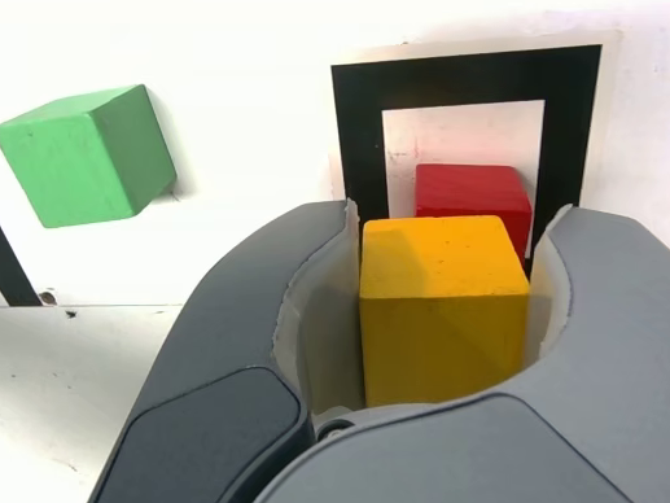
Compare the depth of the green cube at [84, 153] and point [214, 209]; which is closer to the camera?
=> the green cube at [84, 153]
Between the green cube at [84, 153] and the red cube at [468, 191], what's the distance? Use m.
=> 0.14 m
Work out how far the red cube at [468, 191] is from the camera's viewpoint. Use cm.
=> 18 cm
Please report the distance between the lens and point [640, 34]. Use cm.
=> 17 cm
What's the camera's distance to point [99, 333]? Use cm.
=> 28 cm
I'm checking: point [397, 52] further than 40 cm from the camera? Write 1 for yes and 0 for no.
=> 0
